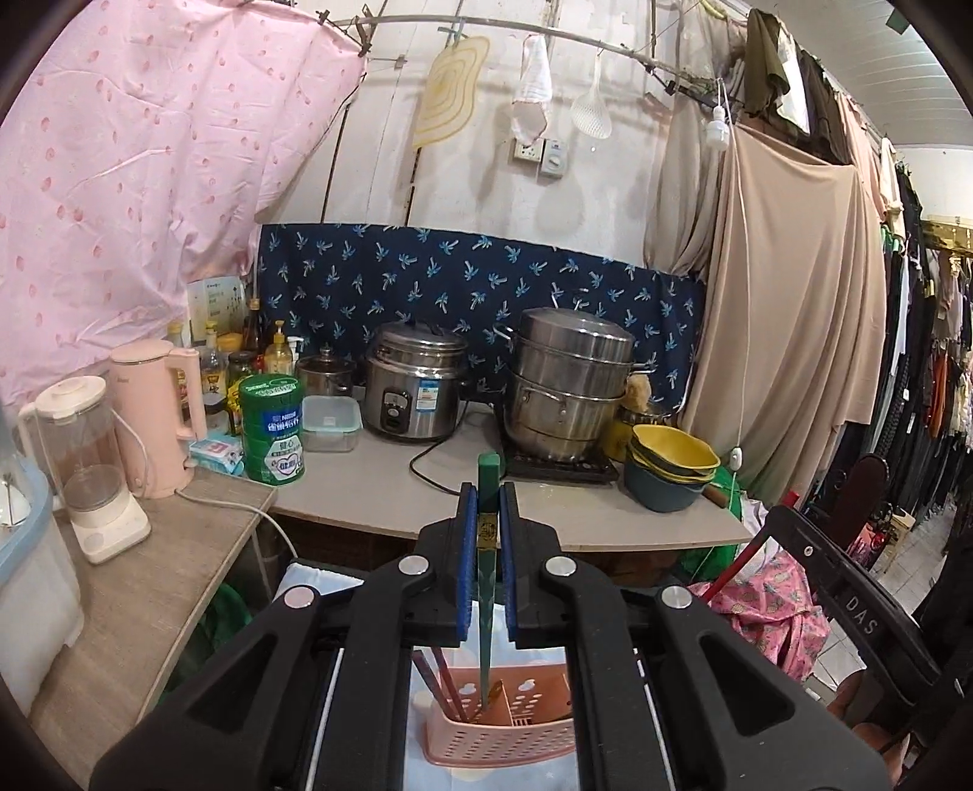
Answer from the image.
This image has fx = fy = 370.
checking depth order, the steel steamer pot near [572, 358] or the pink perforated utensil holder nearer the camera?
the pink perforated utensil holder

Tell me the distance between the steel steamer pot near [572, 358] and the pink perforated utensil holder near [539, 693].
60.9cm

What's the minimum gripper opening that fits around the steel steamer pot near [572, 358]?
26.3cm

